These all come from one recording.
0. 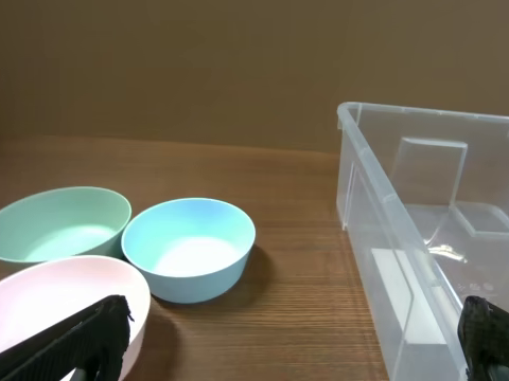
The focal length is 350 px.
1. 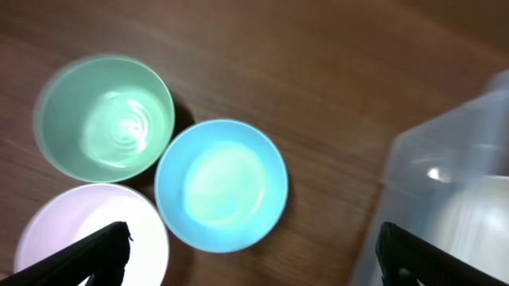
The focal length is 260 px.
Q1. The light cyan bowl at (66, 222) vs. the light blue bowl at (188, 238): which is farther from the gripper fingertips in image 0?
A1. the light cyan bowl

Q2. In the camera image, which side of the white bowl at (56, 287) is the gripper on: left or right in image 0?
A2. right

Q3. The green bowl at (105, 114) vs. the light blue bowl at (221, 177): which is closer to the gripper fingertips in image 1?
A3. the light blue bowl

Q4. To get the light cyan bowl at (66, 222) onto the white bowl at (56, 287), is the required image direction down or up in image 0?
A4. down

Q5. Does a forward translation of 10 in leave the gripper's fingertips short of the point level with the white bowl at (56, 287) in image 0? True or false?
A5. false

